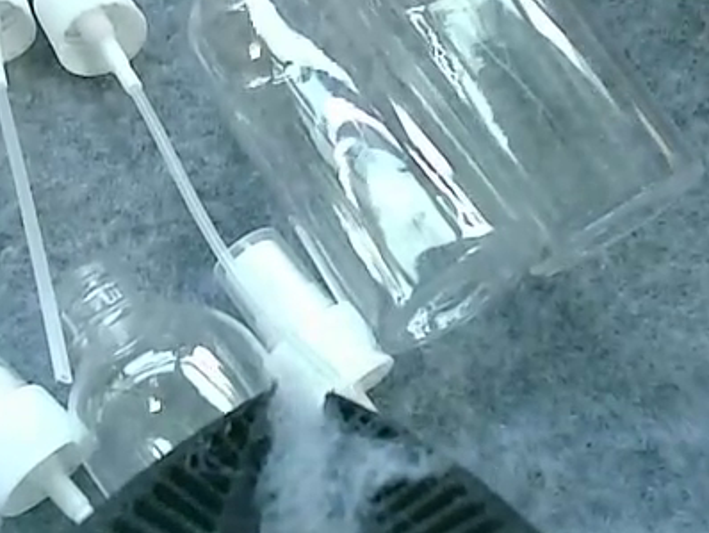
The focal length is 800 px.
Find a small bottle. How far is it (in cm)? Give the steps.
Location: (414, 236)
Opposite edges: (263, 174), (398, 72)
Apparent size = sqrt((398 - 263)^2 + (174 - 72)^2) = 169 px
Real size ≈ 4.4 cm
Depth = focal length * real size / apparent size = 800 * 4.4 / 169 = 20.8 cm
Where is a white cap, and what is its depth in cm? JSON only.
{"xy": [22, 444], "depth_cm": 16.1}
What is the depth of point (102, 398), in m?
0.164
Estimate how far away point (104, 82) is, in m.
0.208
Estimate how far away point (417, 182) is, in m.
0.197
